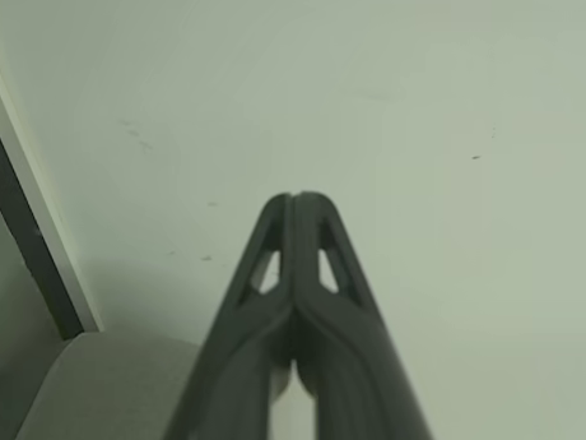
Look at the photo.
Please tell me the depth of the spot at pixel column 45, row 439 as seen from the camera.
67.4cm

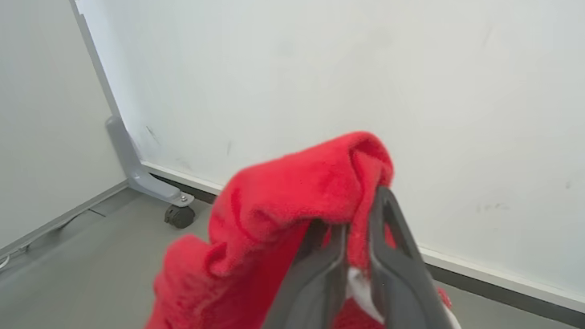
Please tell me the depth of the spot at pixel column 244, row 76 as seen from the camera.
75.6cm

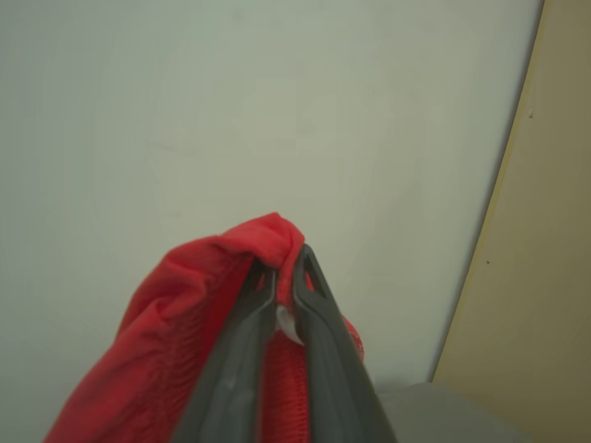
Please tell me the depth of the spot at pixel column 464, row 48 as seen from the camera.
56.3cm

